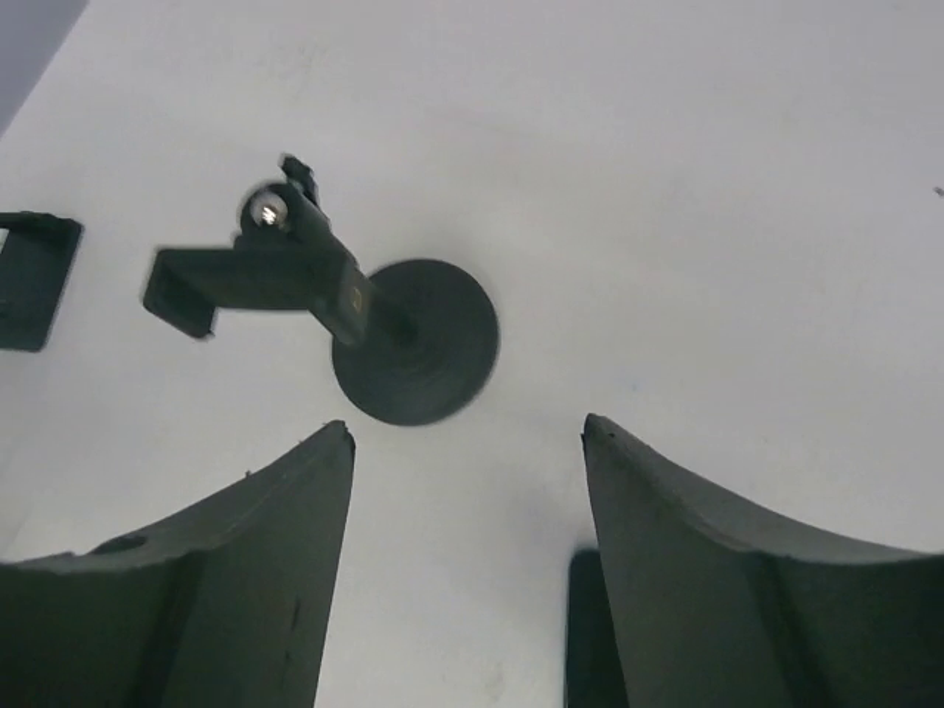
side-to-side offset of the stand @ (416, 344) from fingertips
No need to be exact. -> 3 cm to the left.
